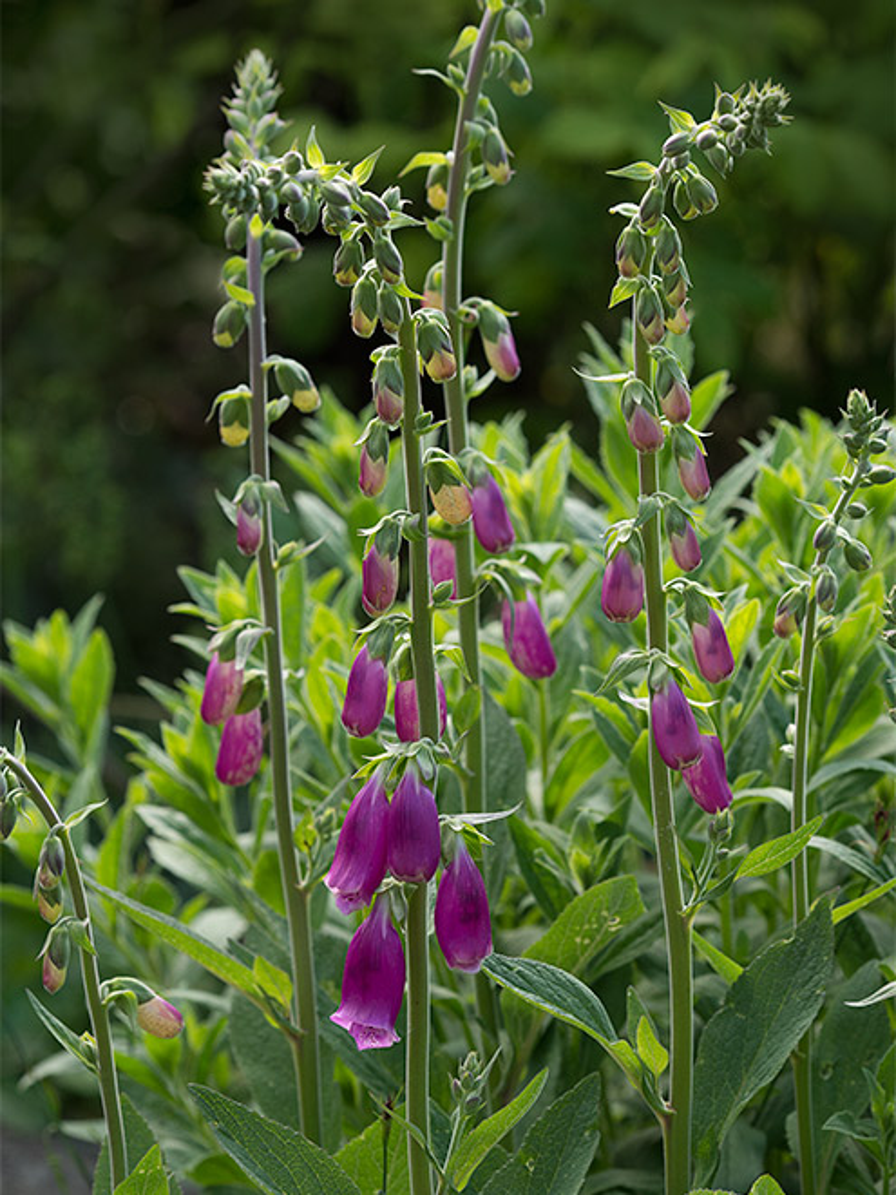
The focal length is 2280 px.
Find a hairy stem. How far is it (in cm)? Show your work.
Location: (283, 746)
Endpoints: (247, 247), (312, 1137)
Span in pixels = √((312 - 247)² + (1137 - 247)²) = 892 px
Real span ≈ 30.9 cm
Depth = focal length × real span / span in pixels = 2280 × 30.9 / 892 = 79.0 cm
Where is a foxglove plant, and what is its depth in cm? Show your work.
Location: (647, 437)
Endpoints: (674, 111), (674, 1188)
Span in pixels = 1188 - 111 = 1077 px
Real span ≈ 32.7 cm
Depth = focal length × real span / span in pixels = 2280 × 32.7 / 1077 = 69.2 cm
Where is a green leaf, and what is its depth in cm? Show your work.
Location: (759, 1031)
Endpoints: (697, 1175), (828, 904)
Span in pixels = √((828 - 697)² + (1175 - 904)²) = 301 px
Real span ≈ 9.8 cm
Depth = focal length × real span / span in pixels = 2280 × 9.8 / 301 = 74.2 cm
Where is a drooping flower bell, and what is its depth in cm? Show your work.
Location: (373, 982)
Endpoints: (366, 1049), (382, 895)
Span in pixels = √((382 - 366)² + (1049 - 895)²) = 155 px
Real span ≈ 4.6 cm
Depth = focal length × real span / span in pixels = 2280 × 4.6 / 155 = 67.7 cm
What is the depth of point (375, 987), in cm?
68.4
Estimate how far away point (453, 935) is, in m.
0.679
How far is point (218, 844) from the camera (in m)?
0.988
